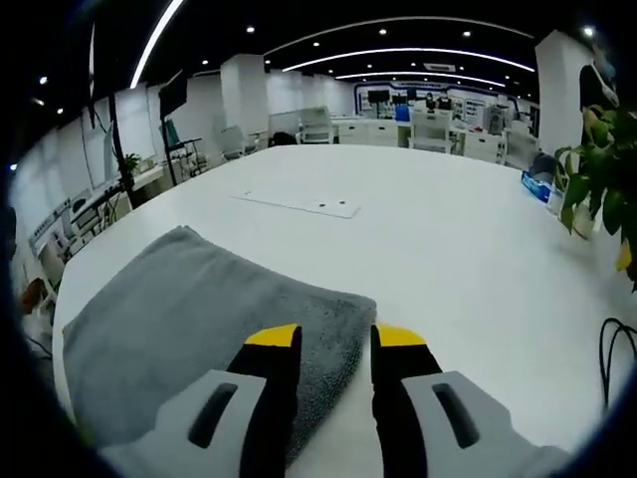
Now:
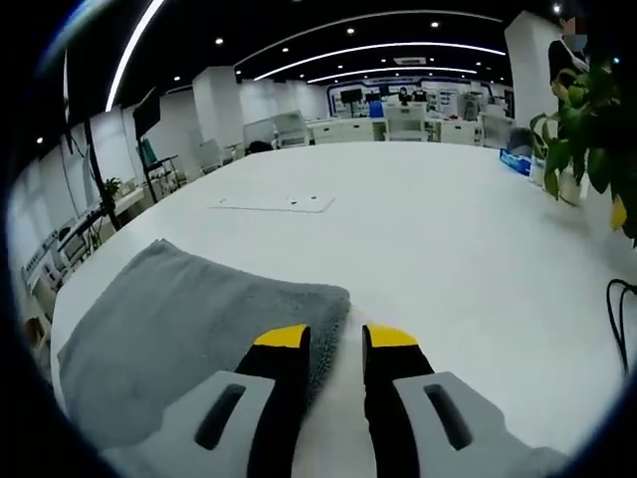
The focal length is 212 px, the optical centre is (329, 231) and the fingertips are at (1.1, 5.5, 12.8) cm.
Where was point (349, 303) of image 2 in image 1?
[376, 313]
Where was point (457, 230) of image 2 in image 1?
[476, 252]
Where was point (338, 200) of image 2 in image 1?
[365, 207]
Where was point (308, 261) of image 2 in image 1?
[336, 267]
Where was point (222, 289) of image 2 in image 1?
[251, 286]
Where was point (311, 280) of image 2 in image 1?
[341, 289]
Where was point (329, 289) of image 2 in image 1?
[359, 299]
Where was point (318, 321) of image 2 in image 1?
[347, 328]
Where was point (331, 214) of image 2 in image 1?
[358, 221]
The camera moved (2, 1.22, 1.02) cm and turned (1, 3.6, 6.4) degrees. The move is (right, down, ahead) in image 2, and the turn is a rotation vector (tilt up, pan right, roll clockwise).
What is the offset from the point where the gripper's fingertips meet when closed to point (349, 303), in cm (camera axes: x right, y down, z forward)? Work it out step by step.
Match in image 1: (376, 313)
Lens distortion: too large to triangulate
Estimated depth ≈ 15.2 cm
Right of the camera ≈ 1.5 cm
Down from the camera ≈ 5.4 cm
From the fingertips = (right, down, depth) − fingertips = (1.5, 5.4, 15.2) − (1.1, 5.5, 12.8) = (0.4, -0.1, 2.4) cm
Between the fingers? no
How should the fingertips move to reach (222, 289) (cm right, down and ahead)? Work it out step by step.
Match in image 1: (251, 286)
Lens distortion: too large to triangulate
Estimated depth ≈ 18.7 cm
Right of the camera ≈ -10.7 cm
Down from the camera ≈ 5.8 cm
From the fingertips = (right, down, depth) − fingertips = (-10.7, 5.8, 18.7) − (1.1, 5.5, 12.8) = (-11.8, 0.3, 5.9) cm
Between the fingers? no
